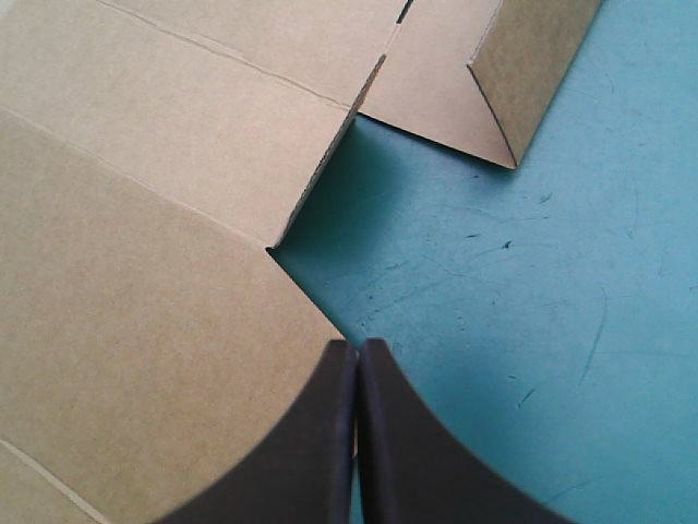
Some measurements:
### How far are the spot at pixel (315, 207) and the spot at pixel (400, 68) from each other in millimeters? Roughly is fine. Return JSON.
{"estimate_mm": 99}

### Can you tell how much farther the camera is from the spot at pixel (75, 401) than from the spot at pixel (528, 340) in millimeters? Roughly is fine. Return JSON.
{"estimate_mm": 44}

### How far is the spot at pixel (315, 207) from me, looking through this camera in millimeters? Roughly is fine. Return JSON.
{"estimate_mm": 320}

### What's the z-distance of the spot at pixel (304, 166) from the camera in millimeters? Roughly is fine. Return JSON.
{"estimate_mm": 323}

